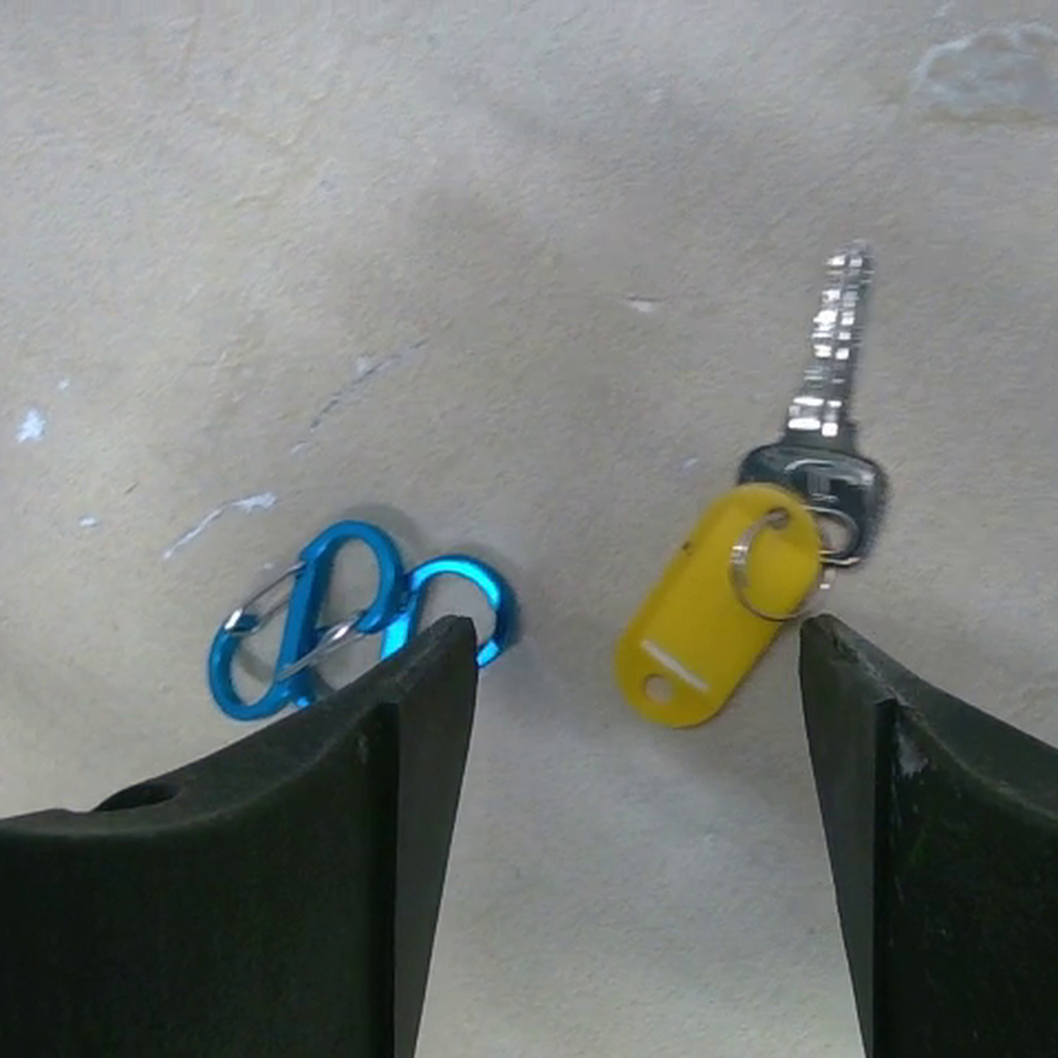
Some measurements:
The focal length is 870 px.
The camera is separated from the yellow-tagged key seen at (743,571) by 14.8 cm.
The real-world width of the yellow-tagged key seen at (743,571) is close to 2.2 cm.
